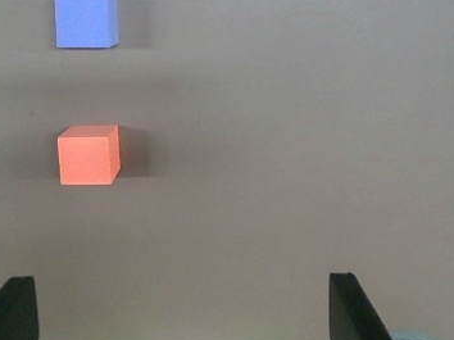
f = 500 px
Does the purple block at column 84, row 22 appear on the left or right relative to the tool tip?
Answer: Left.
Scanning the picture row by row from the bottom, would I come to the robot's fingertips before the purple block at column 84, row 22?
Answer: Yes.
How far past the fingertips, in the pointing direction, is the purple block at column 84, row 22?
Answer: Approximately 414 millimeters.
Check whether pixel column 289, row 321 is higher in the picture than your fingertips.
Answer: No.
